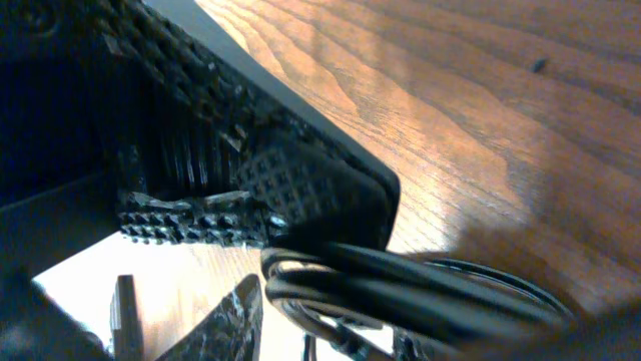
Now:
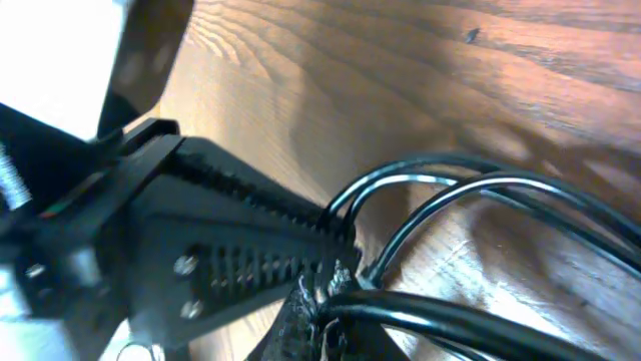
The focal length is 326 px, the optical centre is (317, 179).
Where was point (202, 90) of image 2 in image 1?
hidden
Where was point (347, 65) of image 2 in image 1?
[382, 73]
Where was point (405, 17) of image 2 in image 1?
[459, 34]
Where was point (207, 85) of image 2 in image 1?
hidden
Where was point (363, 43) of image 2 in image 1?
[404, 53]
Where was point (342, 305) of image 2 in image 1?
on the gripper
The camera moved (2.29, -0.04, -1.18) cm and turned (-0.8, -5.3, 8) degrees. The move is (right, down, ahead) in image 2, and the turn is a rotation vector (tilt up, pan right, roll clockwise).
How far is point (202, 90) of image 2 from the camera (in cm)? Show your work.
In image 1: hidden, so can't triangulate
Depth by eye ~ 41.0 cm
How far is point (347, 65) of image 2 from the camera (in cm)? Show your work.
In image 1: (382, 73)
Lens distortion: small
With the camera's turn undone = (382, 73) rotated by (0.8, 5.3, -8) degrees = (398, 55)
Disparity in x = 398 - 347 = 51 px
Pixels from centre = 398 - 317 = 81 px
Depth = (focal length * move right - pixels from centre * move ahead) / disparity = (326 * 2.29 - 81 * (-1.18)) / 51 = (746.54 - (-95.58)) / 51 = 842.12 / 51 = 16.5 cm
